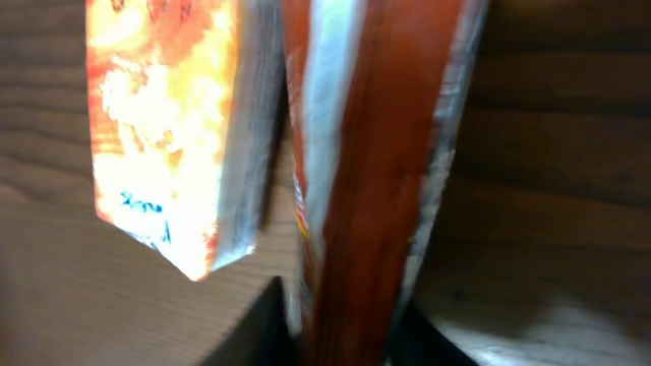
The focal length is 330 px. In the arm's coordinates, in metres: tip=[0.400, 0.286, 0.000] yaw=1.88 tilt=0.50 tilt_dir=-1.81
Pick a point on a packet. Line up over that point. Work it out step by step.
Packet: pixel (184, 55)
Spot straight below the gripper: (333, 290)
Error right in the image ≈ -0.020 m
Error up in the image ≈ 0.065 m
Image right, in the arm's axes = (cos(yaw), sin(yaw)) = (cos(1.88), sin(1.88)) = (-0.304, 0.953)
Image up, in the arm's axes = (-sin(yaw), cos(yaw)) = (-0.953, -0.304)
Move = error right · image right + error up · image up = -0.020 · (-0.304, 0.953) + 0.065 · (-0.953, -0.304) = (-0.056, -0.039) m
Target = tip + move = (0.400, 0.286) + (-0.056, -0.039) = (0.344, 0.247) m
Distance to move = √((-0.056)² + (-0.039)²) = 0.068 m
Lined up before moving (within 0.02 m)? 0.068 ≥ 0.02, so no
